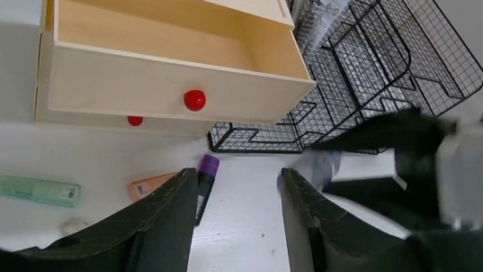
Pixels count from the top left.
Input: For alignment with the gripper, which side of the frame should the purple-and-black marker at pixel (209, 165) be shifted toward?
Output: right
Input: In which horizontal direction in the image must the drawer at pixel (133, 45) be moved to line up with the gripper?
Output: right
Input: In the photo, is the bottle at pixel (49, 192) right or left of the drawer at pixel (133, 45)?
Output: left
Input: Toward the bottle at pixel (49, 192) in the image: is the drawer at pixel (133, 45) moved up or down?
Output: down
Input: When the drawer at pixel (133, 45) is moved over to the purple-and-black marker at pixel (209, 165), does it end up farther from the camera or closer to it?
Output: farther
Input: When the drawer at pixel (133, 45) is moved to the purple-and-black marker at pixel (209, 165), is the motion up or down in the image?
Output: down
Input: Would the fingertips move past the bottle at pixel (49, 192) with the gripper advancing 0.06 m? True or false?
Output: false
